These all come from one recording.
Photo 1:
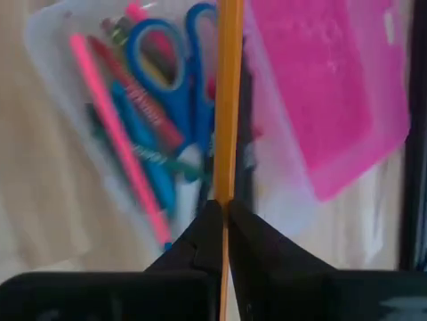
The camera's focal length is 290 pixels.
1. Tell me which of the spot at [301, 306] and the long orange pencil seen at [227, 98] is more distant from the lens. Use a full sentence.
In terms of distance to the camera, between the spot at [301, 306] and the long orange pencil seen at [227, 98] the larger belongs to the long orange pencil seen at [227, 98].
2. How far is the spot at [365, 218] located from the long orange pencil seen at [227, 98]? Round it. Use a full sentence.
The real-world distance between the spot at [365, 218] and the long orange pencil seen at [227, 98] is approximately 31 cm.
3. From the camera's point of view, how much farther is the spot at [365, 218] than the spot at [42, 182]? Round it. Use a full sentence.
In this image, the spot at [365, 218] is behind the spot at [42, 182] by roughly 15 cm.
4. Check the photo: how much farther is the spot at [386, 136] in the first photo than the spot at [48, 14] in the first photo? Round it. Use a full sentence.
Depth-wise, the spot at [386, 136] in the first photo exceeds the spot at [48, 14] in the first photo by 13 cm.
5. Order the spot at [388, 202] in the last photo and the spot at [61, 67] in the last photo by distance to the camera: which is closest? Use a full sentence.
The spot at [388, 202] in the last photo and the spot at [61, 67] in the last photo differ in depth, and the closer of them is the spot at [61, 67] in the last photo.
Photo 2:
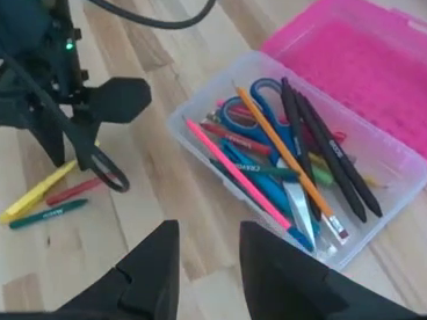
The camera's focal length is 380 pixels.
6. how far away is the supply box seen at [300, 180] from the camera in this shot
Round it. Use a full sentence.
The estimated depth of the supply box seen at [300, 180] from the camera is 36 cm.
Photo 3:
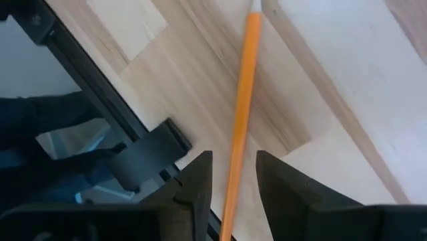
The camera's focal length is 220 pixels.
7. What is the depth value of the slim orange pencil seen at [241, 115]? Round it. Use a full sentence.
The slim orange pencil seen at [241, 115] has a depth from the camera of 12 cm.
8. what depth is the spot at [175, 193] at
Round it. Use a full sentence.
The camera sees the spot at [175, 193] at a depth of 6 cm.
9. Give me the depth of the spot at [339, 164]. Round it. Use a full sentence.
In this image, the depth of the spot at [339, 164] is roughly 12 cm.
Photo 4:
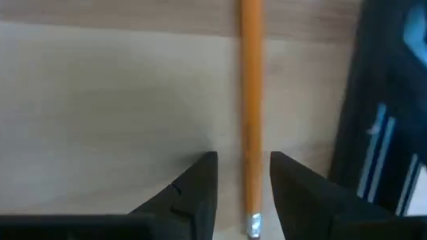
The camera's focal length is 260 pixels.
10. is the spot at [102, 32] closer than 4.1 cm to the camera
No.
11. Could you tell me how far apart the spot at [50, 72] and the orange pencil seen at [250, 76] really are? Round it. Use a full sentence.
The distance from the spot at [50, 72] to the orange pencil seen at [250, 76] is 7 cm.
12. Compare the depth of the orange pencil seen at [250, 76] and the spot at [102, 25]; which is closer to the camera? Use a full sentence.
Of the orange pencil seen at [250, 76] and the spot at [102, 25], the camera is closer to the spot at [102, 25].
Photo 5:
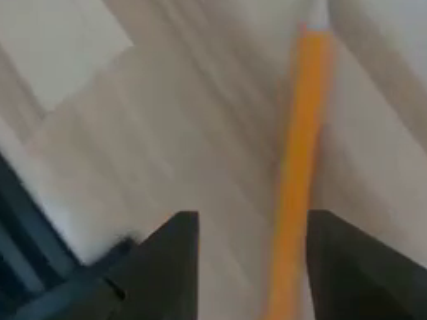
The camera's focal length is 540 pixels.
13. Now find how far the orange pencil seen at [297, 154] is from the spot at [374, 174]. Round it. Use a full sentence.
Going straight from the spot at [374, 174] to the orange pencil seen at [297, 154] covers 2 cm.
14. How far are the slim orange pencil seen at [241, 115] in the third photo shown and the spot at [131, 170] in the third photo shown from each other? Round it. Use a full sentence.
The spot at [131, 170] in the third photo shown lies at a distance from the slim orange pencil seen at [241, 115] in the third photo shown of about 8 cm.
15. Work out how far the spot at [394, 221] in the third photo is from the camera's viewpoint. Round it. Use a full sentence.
From the lens, the spot at [394, 221] in the third photo is about 4 cm away.
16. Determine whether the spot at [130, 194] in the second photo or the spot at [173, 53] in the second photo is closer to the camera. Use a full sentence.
In the depth comparison of the spot at [130, 194] in the second photo and the spot at [173, 53] in the second photo, the closer one is the spot at [130, 194] in the second photo.
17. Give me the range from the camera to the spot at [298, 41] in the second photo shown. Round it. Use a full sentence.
The spot at [298, 41] in the second photo shown appears at a camera distance of 46 cm.
